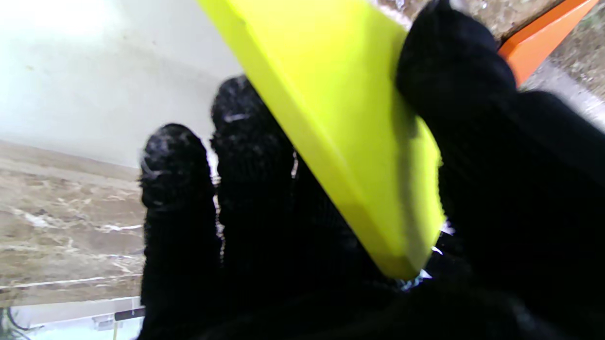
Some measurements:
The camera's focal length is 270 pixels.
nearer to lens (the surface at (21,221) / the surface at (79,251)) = surface at (21,221)
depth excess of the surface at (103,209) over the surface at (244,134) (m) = 0.113
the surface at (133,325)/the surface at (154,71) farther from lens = surface at (133,325)
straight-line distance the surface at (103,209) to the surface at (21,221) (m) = 0.049
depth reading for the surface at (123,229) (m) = 0.214
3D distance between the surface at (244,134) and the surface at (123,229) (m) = 0.200
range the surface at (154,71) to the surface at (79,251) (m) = 0.199
